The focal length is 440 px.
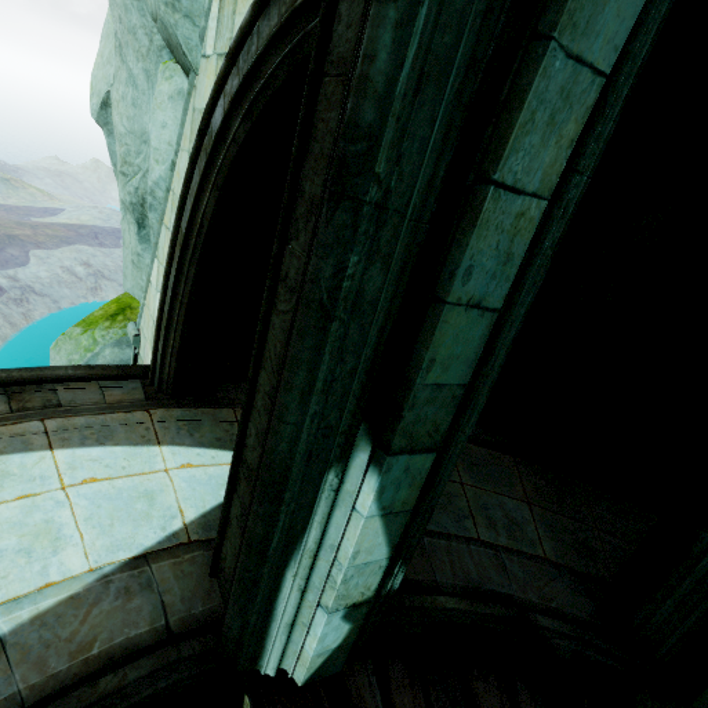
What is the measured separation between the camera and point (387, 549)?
2.49 metres

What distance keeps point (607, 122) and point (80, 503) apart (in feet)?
14.3

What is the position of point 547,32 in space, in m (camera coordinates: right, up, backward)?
(0.62, 1.02, -1.49)

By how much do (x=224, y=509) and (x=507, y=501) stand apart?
3670mm

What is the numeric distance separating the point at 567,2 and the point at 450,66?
373mm

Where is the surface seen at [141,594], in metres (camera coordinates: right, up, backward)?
(-1.51, -1.72, -3.02)

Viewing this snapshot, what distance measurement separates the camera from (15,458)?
12.5 ft

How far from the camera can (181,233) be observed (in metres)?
4.37

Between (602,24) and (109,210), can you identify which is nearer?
(602,24)

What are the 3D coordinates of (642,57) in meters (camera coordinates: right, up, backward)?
(1.22, 1.24, -1.96)

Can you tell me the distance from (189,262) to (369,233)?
3184mm

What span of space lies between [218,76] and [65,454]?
347 centimetres

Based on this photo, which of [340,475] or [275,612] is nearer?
[340,475]

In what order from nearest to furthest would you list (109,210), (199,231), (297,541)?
(297,541)
(199,231)
(109,210)

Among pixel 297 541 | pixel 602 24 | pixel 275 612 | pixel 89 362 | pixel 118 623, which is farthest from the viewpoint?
pixel 89 362

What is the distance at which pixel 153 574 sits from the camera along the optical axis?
3179 millimetres

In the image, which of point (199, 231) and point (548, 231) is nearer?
point (548, 231)

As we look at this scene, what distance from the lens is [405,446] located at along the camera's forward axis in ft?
6.98

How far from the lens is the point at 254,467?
265 centimetres

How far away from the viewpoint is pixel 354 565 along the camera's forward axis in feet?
7.91

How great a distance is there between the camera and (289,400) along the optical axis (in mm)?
2023

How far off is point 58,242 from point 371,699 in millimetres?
54436

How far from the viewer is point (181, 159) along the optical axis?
4527 mm
